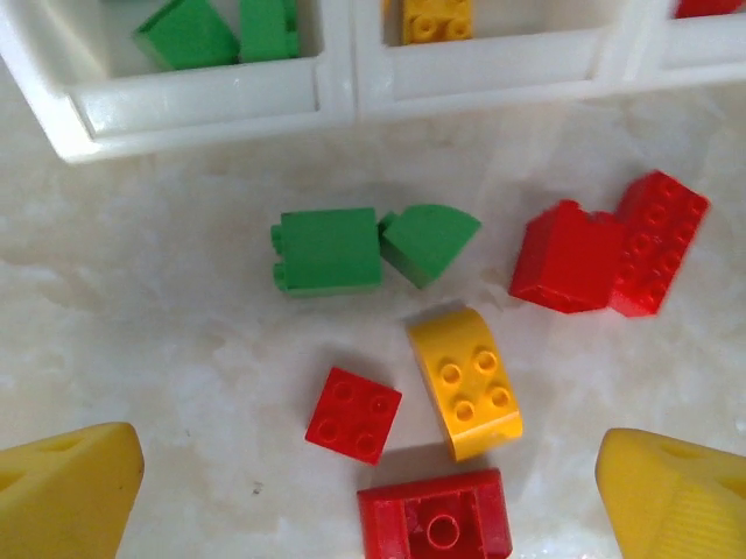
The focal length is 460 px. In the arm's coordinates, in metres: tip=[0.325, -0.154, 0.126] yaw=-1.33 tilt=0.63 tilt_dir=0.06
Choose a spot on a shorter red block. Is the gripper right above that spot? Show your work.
Shorter red block: at (356, 408)
Spot straight below the gripper: (337, 406)
Error right in the image ≈ 0.008 m
Error up in the image ≈ -0.001 m
Image right, in the arm's axes = (cos(yaw), sin(yaw)) = (cos(-1.33), sin(-1.33)) = (0.238, -0.971)
Image up, in the arm's axes = (-sin(yaw), cos(yaw)) = (0.971, 0.238)
Move = error right * image right + error up * image up = 0.008 * (0.238, -0.971) + (-0.001) * (0.971, 0.238) = (0.001, -0.008) m
Target = tip + move = (0.325, -0.154) + (0.001, -0.008) = (0.326, -0.162) m
Distance to move = sqrt(0.001^2 + (-0.008)^2) = 0.008 m
Lined up (within 0.02 m)? 0.008 < 0.02, so yes
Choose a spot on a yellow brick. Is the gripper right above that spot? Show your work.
Yellow brick: at (455, 346)
Spot straight below the gripper: (337, 406)
Error right in the image ≈ 0.049 m
Error up in the image ≈ 0.025 m
Image right, in the arm's axes = (cos(yaw), sin(yaw)) = (cos(-1.33), sin(-1.33)) = (0.238, -0.971)
Image up, in the arm's axes = (-sin(yaw), cos(yaw)) = (0.971, 0.238)
Move = error right * image right + error up * image up = 0.049 * (0.238, -0.971) + 0.025 * (0.971, 0.238) = (0.036, -0.042) m
Target = tip + move = (0.325, -0.154) + (0.036, -0.042) = (0.361, -0.196) m
Distance to move = sqrt(0.036^2 + (-0.042)^2) = 0.055 m
Lined up (within 0.02 m)? 0.055 >= 0.02, so no
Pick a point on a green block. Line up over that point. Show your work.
Green block: at (330, 250)
Spot straight below the gripper: (337, 406)
Error right in the image ≈ -0.005 m
Error up in the image ≈ 0.061 m
Image right, in the arm's axes = (cos(yaw), sin(yaw)) = (cos(-1.33), sin(-1.33)) = (0.238, -0.971)
Image up, in the arm's axes = (-sin(yaw), cos(yaw)) = (0.971, 0.238)
Move = error right * image right + error up * image up = -0.005 * (0.238, -0.971) + 0.061 * (0.971, 0.238) = (0.058, 0.019) m
Target = tip + move = (0.325, -0.154) + (0.058, 0.019) = (0.383, -0.135) m
Distance to move = sqrt(0.058^2 + 0.019^2) = 0.061 m
Lined up before the move (within 0.02 m)? 0.061 >= 0.02, so no
